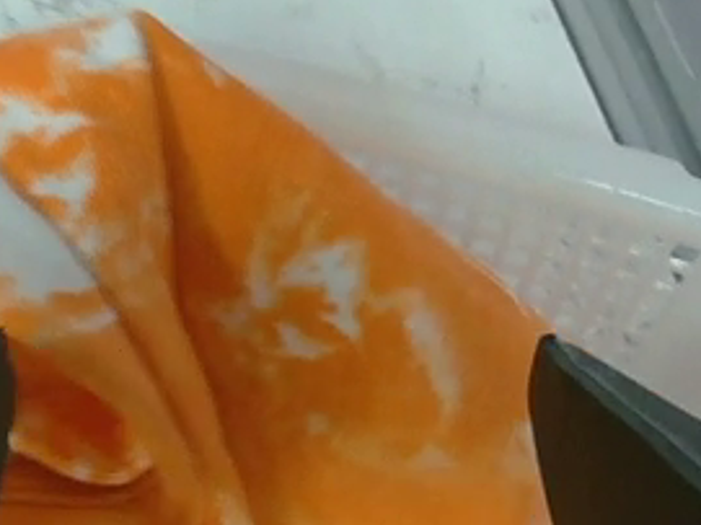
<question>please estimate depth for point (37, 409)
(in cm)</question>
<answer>approx. 17.9 cm</answer>
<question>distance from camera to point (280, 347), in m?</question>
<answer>approx. 0.208 m</answer>
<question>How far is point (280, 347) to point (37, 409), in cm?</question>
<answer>approx. 5.2 cm</answer>
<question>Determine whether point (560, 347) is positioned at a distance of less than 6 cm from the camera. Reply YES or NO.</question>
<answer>NO</answer>
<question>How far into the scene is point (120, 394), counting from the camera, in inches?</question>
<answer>approx. 6.8 in</answer>
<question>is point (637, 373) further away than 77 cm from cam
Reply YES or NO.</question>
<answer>NO</answer>
